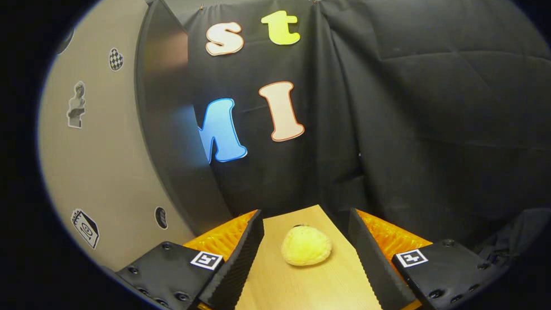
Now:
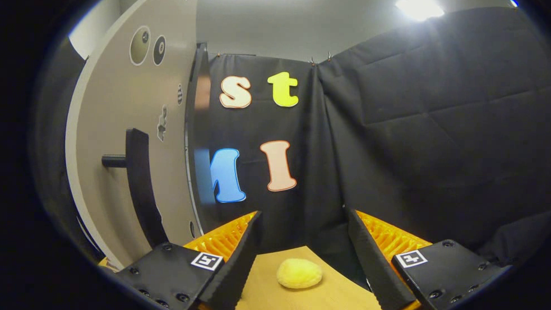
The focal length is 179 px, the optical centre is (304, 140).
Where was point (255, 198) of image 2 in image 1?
[258, 151]
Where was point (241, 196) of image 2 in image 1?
[242, 152]
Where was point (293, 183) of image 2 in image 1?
[300, 129]
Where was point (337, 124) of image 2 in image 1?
[348, 60]
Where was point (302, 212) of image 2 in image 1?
[313, 161]
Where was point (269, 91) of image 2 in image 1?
[265, 31]
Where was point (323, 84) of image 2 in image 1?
[328, 19]
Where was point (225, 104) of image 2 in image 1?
[212, 52]
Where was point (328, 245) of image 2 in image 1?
[343, 201]
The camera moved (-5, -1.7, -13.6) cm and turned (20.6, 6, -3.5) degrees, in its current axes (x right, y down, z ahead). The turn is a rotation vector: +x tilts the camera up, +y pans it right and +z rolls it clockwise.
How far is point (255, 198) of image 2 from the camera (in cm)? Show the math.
In image 1: (258, 151)
Lens distortion: too large to triangulate
Depth ≈ 83.6 cm
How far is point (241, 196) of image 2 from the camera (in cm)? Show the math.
In image 1: (242, 152)
Lens distortion: too large to triangulate
Depth ≈ 79.4 cm
